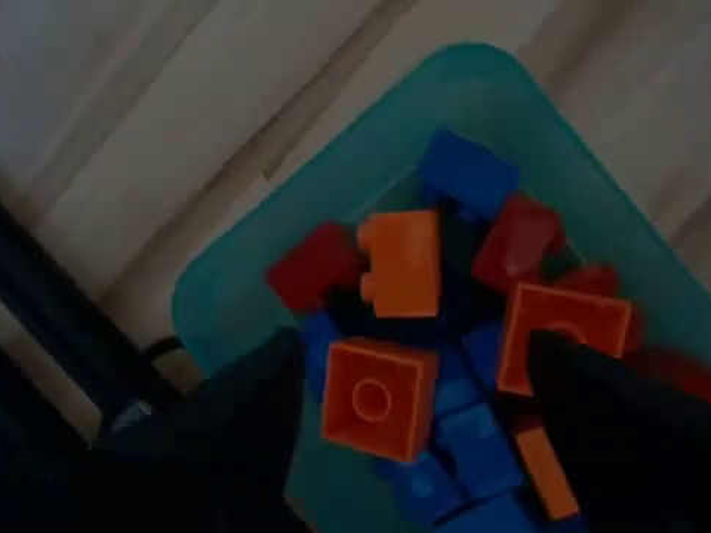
<question>Along the tool's pointing axis, how far past the tip is the blue block at (462, 171)?</question>
<answer>3 inches</answer>
<question>Horizontal alignment with the teal bin at (470, 94) requires moving which way, left or right?</question>
<answer>right</answer>
<question>Are my finger tips less than 4 inches off from the square orange plastic brick at (381, 372)?</question>
<answer>yes</answer>
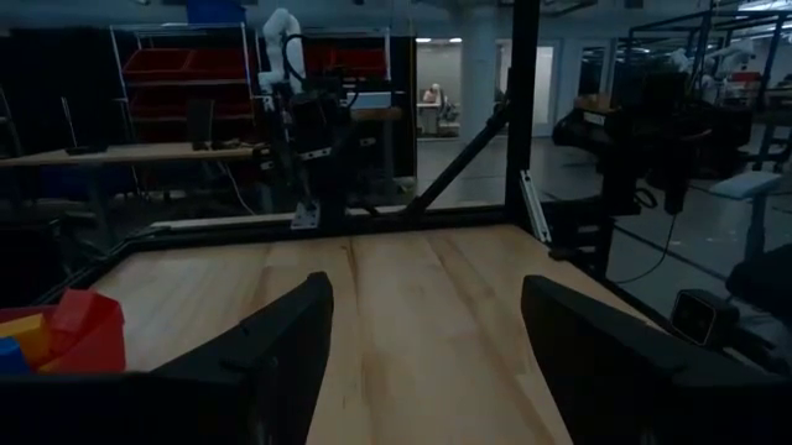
<question>Along the tool's pointing axis, how far past the tip is the block at (29, 329)?</question>
<answer>8 inches</answer>
<question>Horizontal alignment with the block at (29, 329) requires moving which way, left or right?</question>
<answer>left</answer>
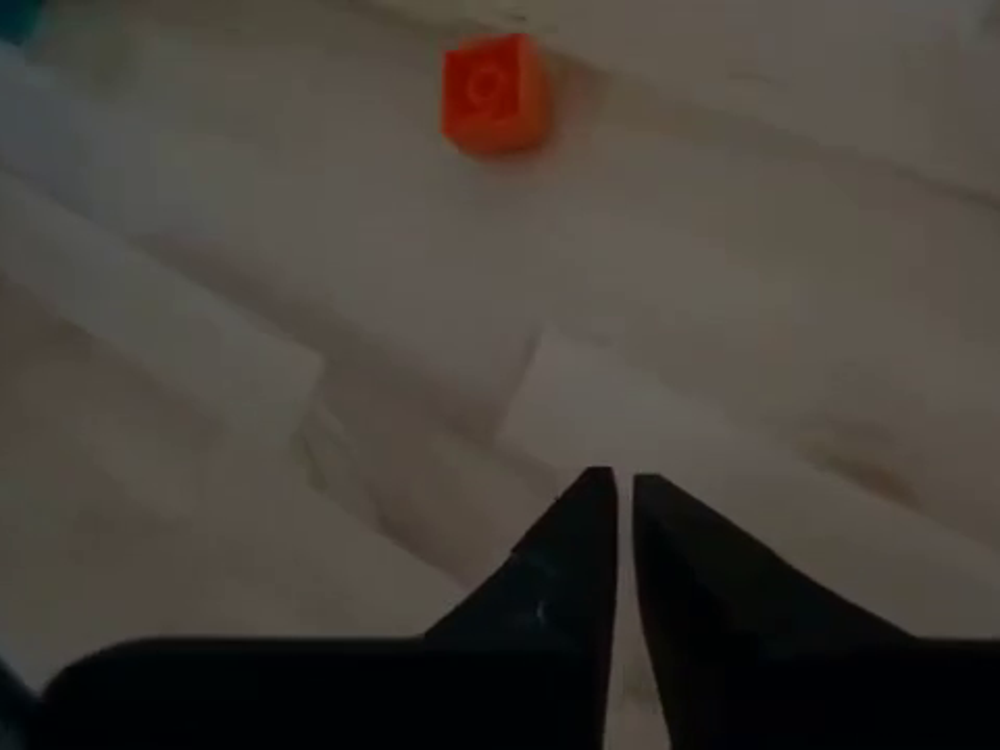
<question>Along the tool's pointing axis, how far past the tip is the small orange block at (496, 84)?</question>
<answer>6 inches</answer>
<question>Horizontal alignment with the small orange block at (496, 84) requires moving which way, left or right?</question>
<answer>left</answer>
